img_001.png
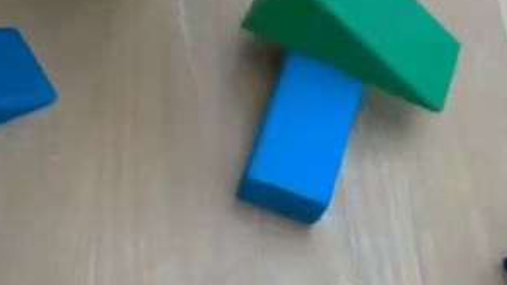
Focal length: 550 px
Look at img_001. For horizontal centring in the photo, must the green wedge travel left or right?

Left

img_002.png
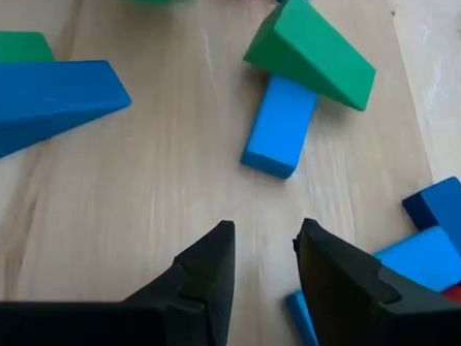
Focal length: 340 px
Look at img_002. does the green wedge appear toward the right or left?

Right

